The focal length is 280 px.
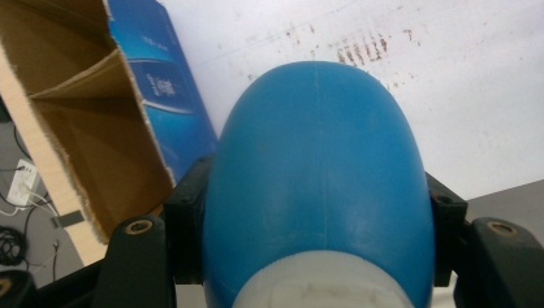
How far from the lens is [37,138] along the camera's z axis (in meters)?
0.454

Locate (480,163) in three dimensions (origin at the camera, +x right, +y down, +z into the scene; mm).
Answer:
(278, 12, 371)

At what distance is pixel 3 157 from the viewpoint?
1.185m

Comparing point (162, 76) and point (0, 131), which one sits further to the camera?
point (0, 131)

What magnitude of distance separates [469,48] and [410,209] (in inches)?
14.87

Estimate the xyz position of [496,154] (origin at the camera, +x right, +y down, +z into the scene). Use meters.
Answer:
(0.295, 0.000, 0.366)

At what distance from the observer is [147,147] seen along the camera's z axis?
0.379 meters

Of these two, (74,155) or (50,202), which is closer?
(74,155)

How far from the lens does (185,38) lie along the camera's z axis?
1.254ft

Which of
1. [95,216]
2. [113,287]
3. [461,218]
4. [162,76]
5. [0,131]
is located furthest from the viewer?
[0,131]

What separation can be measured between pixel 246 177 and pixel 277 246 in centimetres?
1.9

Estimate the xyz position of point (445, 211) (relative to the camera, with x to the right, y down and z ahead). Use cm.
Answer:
(4.7, 1.5, 7.6)

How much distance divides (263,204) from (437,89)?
1.231ft

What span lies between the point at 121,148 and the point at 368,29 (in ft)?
1.106

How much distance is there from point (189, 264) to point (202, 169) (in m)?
0.031

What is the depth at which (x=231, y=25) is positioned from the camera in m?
0.373

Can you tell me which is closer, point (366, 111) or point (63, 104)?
point (366, 111)

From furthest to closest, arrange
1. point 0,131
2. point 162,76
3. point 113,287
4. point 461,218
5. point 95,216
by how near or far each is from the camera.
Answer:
point 0,131 > point 162,76 > point 95,216 > point 461,218 > point 113,287

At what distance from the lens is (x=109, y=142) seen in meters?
0.320

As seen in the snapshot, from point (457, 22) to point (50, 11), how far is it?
463 mm

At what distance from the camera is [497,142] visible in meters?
0.364

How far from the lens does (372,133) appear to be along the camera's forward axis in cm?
7.4

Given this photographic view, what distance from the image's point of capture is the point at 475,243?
66mm
